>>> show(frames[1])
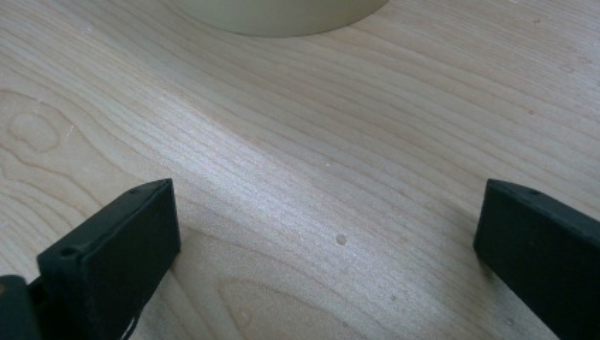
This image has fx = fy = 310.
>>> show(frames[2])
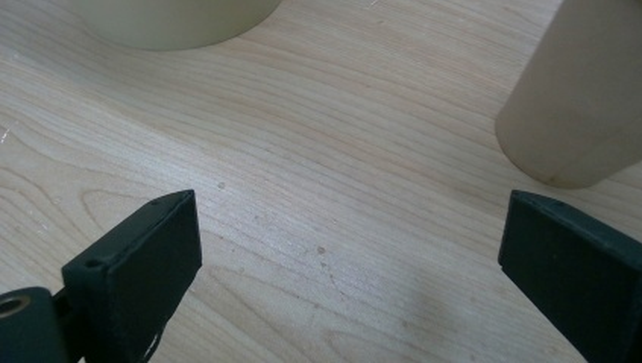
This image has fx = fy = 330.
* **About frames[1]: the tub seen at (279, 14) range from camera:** 5.1 inches
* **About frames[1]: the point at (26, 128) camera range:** 4.6 inches
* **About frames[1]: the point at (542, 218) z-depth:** 2.5 inches
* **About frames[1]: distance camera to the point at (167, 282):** 3.6 inches
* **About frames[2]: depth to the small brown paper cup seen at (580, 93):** 4.4 inches
